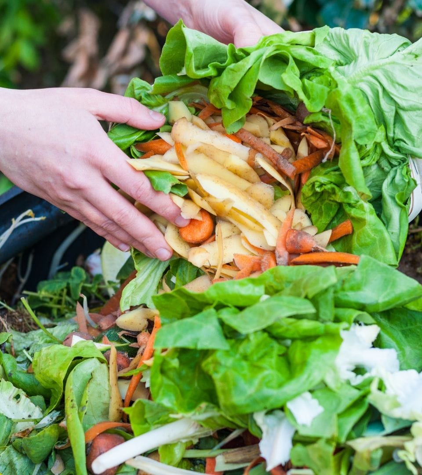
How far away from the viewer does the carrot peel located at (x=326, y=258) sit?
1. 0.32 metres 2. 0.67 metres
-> 2.
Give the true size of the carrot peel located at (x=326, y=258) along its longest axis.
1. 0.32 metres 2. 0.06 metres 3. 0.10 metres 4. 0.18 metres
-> 2.
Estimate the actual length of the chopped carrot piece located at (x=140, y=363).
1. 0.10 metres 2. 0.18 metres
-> 1.
